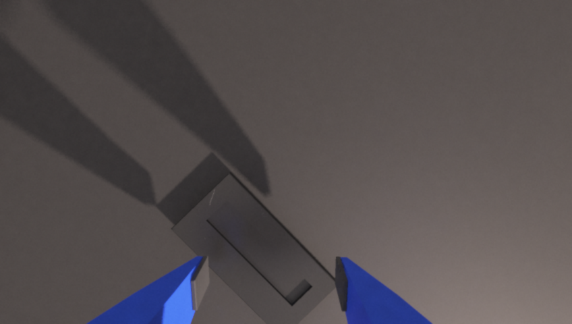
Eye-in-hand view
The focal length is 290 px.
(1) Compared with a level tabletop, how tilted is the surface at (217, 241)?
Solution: 0 degrees
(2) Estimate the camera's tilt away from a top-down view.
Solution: 3 degrees
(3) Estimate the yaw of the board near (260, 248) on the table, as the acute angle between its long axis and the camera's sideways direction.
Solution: 46 degrees
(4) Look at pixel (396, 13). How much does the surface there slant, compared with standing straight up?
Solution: 90 degrees
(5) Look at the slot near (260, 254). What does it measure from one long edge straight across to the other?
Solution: 2 cm
